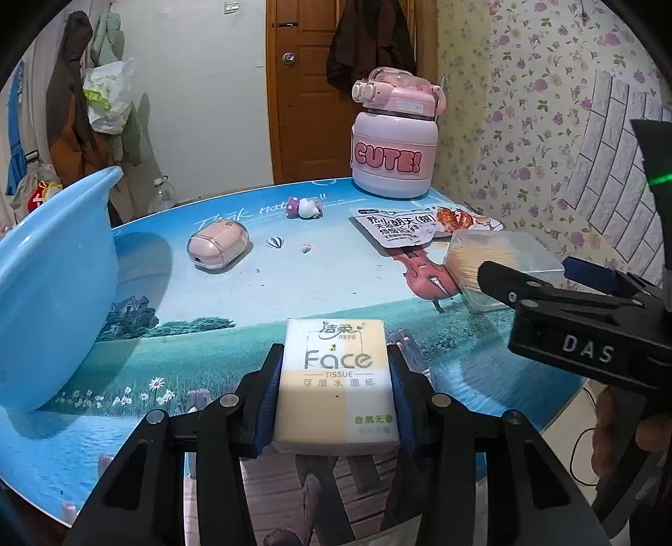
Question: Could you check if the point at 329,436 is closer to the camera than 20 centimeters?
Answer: Yes.

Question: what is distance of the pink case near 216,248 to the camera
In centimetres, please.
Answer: 16.9

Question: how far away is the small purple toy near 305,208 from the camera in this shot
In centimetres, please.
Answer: 23.8

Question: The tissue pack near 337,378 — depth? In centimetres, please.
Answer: 9.7

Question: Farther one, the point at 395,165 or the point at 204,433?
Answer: point at 395,165

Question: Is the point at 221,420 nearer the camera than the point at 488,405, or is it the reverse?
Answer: point at 221,420

